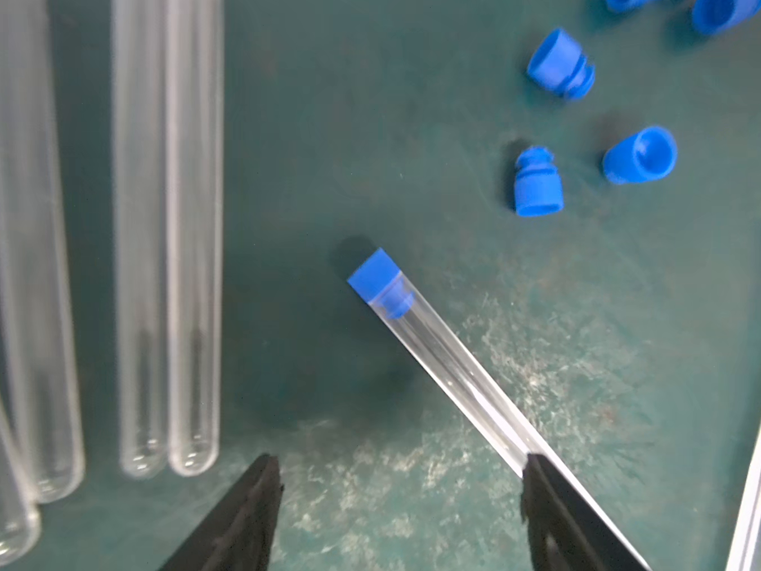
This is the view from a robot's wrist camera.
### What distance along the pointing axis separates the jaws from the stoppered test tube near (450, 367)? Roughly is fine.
I'd say 0.04 m.

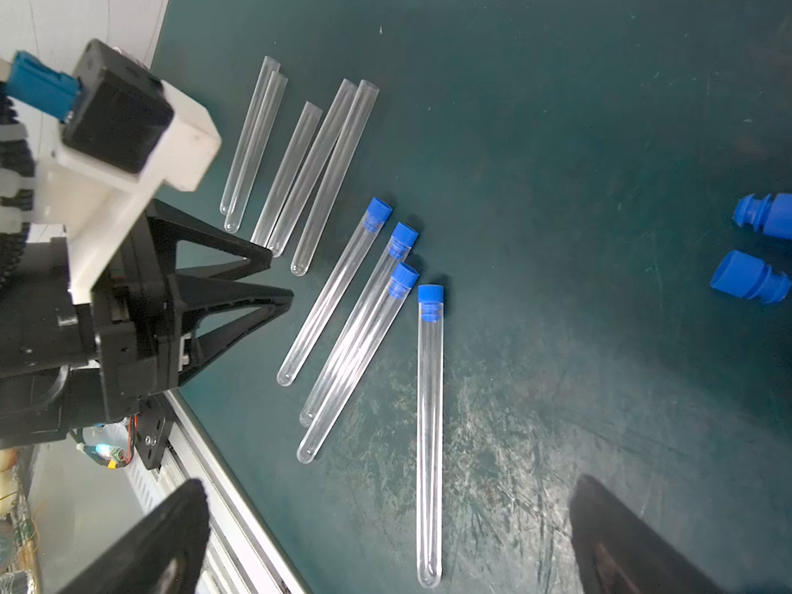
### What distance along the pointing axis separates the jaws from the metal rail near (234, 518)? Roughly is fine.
I'd say 0.15 m.

